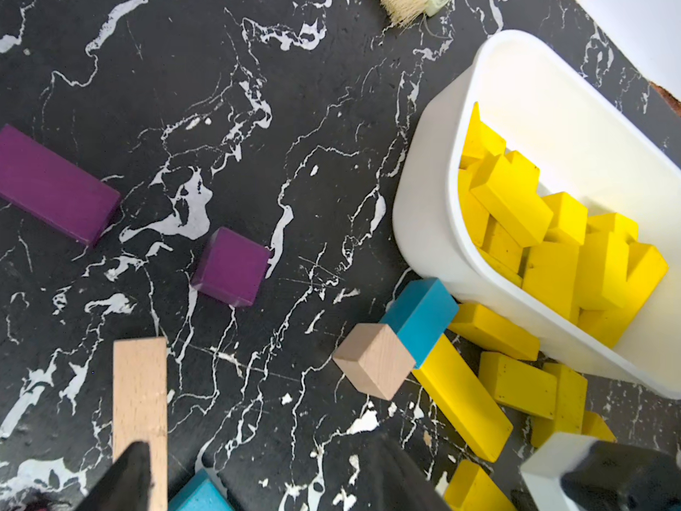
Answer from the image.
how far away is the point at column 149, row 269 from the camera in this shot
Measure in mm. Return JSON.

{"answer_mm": 180}

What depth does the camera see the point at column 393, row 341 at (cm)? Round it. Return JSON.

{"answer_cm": 22}

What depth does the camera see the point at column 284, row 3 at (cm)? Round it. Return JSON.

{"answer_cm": 25}

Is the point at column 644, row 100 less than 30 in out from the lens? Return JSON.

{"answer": true}

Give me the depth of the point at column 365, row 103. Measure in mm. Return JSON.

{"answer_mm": 275}

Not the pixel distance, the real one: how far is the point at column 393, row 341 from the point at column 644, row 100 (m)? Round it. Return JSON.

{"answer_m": 0.44}

